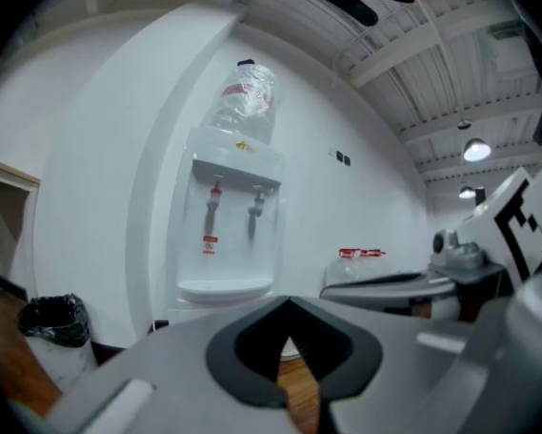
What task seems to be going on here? A gripper seems to be approaching a white water dispenser, perhaps to use it.
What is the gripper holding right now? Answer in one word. Nothing
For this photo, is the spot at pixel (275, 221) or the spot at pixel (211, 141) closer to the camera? spot at pixel (211, 141)
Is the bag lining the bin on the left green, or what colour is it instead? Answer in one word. Black
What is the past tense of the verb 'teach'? It is 'taught'
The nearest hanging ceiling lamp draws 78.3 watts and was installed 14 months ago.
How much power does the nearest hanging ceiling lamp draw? The nearest hanging ceiling lamp draws 78.3 watts.
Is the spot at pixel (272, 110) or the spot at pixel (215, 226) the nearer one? spot at pixel (215, 226)
